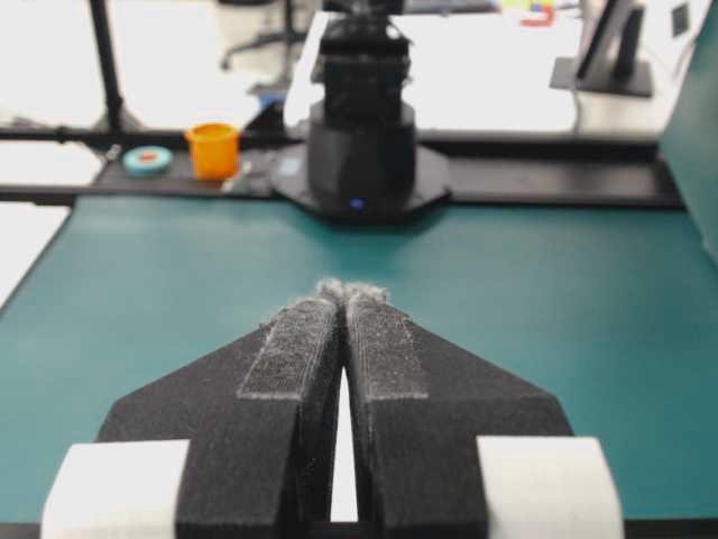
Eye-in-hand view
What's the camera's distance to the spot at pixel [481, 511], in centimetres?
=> 7.6 centimetres
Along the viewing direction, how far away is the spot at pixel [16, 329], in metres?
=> 0.622 metres
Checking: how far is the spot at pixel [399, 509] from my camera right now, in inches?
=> 3.1 inches
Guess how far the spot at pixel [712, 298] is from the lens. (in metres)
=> 0.683 metres
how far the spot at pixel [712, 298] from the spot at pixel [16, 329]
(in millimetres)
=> 628 millimetres
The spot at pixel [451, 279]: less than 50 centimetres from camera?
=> no
